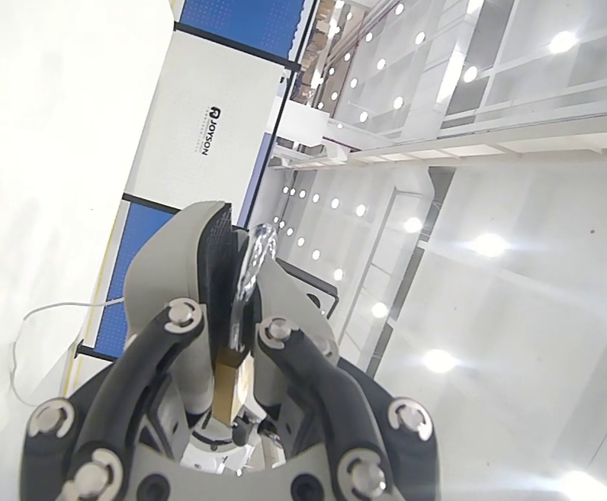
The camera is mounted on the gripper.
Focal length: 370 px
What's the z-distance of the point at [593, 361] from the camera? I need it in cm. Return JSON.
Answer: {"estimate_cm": 547.4}
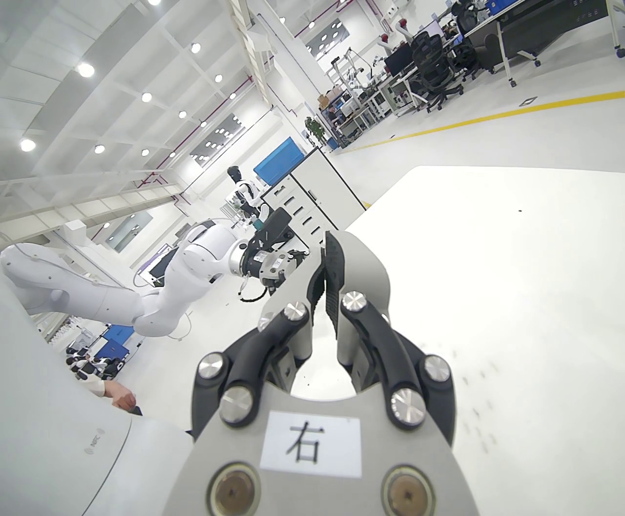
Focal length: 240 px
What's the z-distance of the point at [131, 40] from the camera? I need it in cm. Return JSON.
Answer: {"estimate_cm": 277.7}
